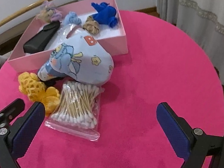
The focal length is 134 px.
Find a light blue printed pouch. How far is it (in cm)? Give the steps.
Pixel: (79, 62)
Edges: (50, 54), (113, 60)
Apparent size = √((113 - 50)² + (60 - 54)²) = 63 px
True size ≈ 9.3 cm
Depth = focal length · true size / apparent size = 134 · 9.3 / 63 = 19.8 cm
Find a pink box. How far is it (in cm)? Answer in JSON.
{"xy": [118, 46], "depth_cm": 24.8}
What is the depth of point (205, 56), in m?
0.21
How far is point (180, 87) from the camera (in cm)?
18.7
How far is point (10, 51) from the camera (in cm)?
125.3
